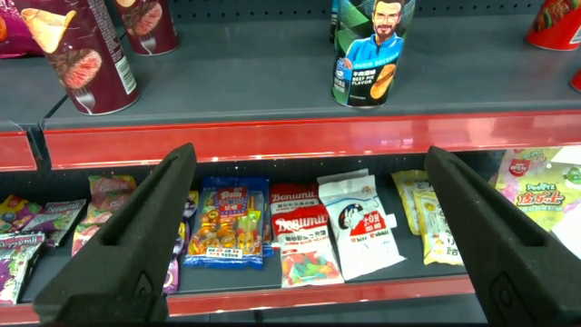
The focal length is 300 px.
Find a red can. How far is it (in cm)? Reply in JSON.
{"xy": [146, 16], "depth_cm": 38.6}
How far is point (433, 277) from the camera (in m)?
0.61
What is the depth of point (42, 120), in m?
0.30
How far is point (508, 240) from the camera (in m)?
0.08
